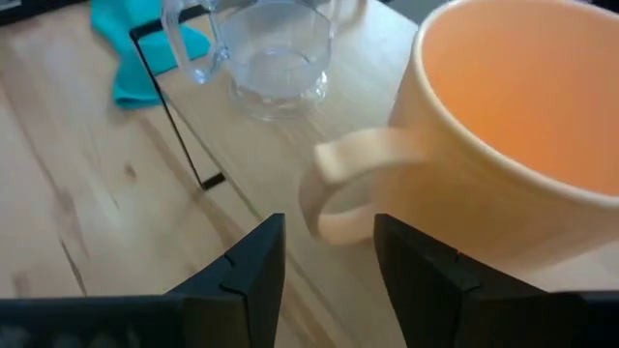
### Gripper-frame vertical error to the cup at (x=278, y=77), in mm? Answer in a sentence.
The gripper's vertical error to the cup at (x=278, y=77), expressed in its own frame, is 43 mm up.

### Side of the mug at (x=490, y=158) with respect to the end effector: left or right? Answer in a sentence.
The side of the gripper that the mug at (x=490, y=158) is on is the right.

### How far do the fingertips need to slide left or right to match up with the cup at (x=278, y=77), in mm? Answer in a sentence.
The arm's lateral step to align the jaws with the cup at (x=278, y=77) is 30 mm to the left.

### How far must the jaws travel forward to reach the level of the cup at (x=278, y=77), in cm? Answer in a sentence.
To be level with the cup at (x=278, y=77), the gripper must still advance 11.9 cm.

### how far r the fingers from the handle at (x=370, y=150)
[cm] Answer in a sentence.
Right now, the handle at (x=370, y=150) is 3.5 cm from the gripper tips.

